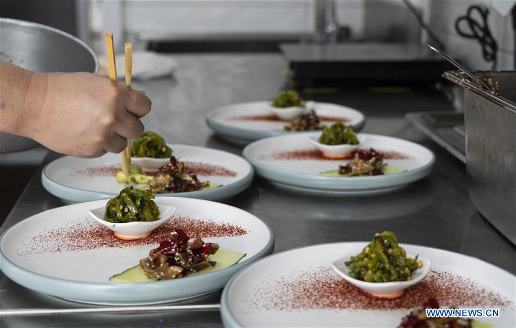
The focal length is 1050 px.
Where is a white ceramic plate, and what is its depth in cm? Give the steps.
Location: (106, 186)
Opposite edges: (41, 179), (251, 170)
Size in pixels = sqrt((251 - 41)^2 + (179 - 170)^2) = 210 px
Physical size: about 27.9 cm
Distance from the camera = focal length * physical size / size in pixels = 1050 * 27.9 / 210 = 139.5 cm
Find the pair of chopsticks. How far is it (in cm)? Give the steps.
Location: (127, 83)
Opposite edges: (112, 33), (128, 175)
Size in pixels = sqrt((128 - 112)^2 + (175 - 33)^2) = 143 px
Physical size: about 16.6 cm
Distance from the camera = focal length * physical size / size in pixels = 1050 * 16.6 / 143 = 121.9 cm
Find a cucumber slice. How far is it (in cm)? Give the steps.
Location: (218, 257)
Opposite edges: (109, 280), (245, 255)
Size in pixels = sqrt((245 - 109)^2 + (280 - 255)^2) = 138 px
Physical size: about 14.0 cm
Distance from the camera = focal length * physical size / size in pixels = 1050 * 14.0 / 138 = 106.5 cm
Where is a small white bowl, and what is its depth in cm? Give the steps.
Location: (383, 286)
Opposite edges: (333, 269), (421, 279)
Size in pixels = sqrt((421 - 333)^2 + (279 - 269)^2) = 89 px
Physical size: about 8.4 cm
Distance from the camera = focal length * physical size / size in pixels = 1050 * 8.4 / 89 = 99.1 cm
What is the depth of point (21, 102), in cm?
113.9
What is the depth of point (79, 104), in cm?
115.1
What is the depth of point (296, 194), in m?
1.367
